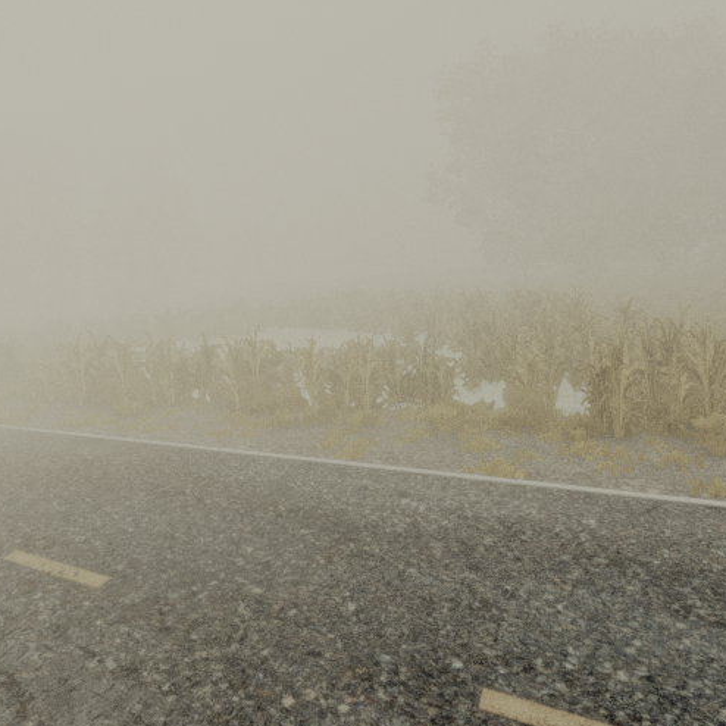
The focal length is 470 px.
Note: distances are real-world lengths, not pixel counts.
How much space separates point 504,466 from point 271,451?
14.3 feet

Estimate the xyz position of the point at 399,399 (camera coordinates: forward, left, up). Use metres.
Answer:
(12.22, -0.92, -0.87)

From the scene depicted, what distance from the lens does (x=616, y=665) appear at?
12.6ft

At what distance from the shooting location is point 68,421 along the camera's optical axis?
12085mm

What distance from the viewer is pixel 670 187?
32009mm

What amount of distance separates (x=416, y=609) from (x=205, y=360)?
10.3 m

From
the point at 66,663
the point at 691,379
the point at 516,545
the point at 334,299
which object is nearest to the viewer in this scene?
the point at 66,663

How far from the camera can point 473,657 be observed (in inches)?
158

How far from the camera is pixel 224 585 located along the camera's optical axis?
5.16 m

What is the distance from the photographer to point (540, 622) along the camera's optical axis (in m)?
4.32

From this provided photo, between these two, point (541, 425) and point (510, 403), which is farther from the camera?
point (510, 403)

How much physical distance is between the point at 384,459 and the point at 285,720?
4.97m

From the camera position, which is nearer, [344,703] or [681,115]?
[344,703]

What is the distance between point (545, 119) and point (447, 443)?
34.2 meters

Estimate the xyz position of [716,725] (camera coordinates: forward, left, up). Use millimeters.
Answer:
(3353, -2328, -2367)

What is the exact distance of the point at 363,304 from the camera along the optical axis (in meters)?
23.8

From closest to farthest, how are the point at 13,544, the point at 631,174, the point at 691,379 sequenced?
the point at 13,544 < the point at 691,379 < the point at 631,174

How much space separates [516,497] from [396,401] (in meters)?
5.97

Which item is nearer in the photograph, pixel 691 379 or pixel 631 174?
pixel 691 379
